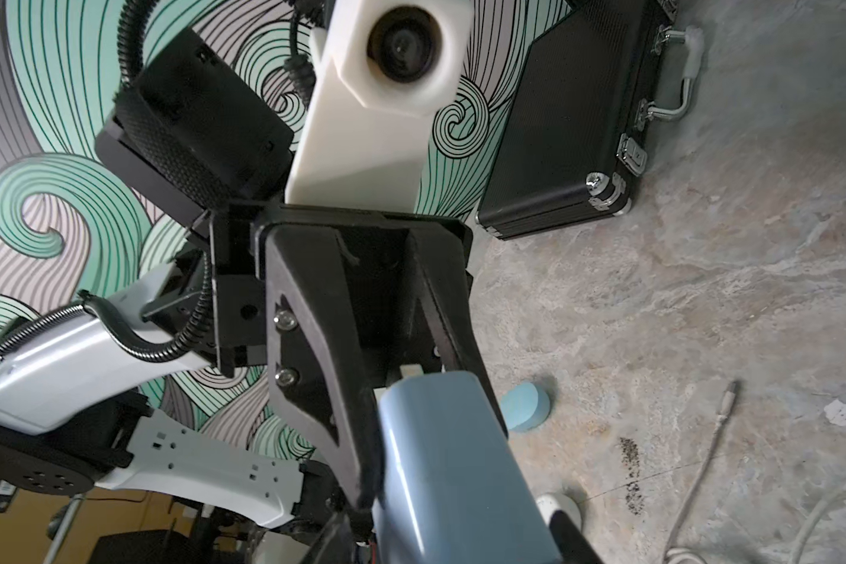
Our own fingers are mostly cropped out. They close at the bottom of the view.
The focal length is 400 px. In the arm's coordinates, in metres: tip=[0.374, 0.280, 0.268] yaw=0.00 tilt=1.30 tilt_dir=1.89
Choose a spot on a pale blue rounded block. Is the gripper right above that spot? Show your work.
Pale blue rounded block: pixel (451, 485)
Spot straight below the gripper: (441, 534)
Gap right in the picture: about 0.019 m
Gap up in the picture: about 0.003 m
Picture right, in the arm's axes = (cos(yaw), sin(yaw)) = (cos(0.00), sin(0.00)) = (1.000, 0.000)
Picture up, in the arm's axes = (-sin(yaw), cos(yaw)) = (0.000, 1.000)
Move = gap right * picture right + gap up * picture up = 0.019 * (1.000, 0.000) + 0.003 * (0.000, 1.000) = (0.019, 0.003) m
New position = tip + move = (0.374, 0.280) + (0.019, 0.003) = (0.393, 0.283) m
Distance to move = sqrt(0.019^2 + 0.003^2) = 0.019 m
Lined up (within 0.02 m)? 0.019 < 0.02, so yes
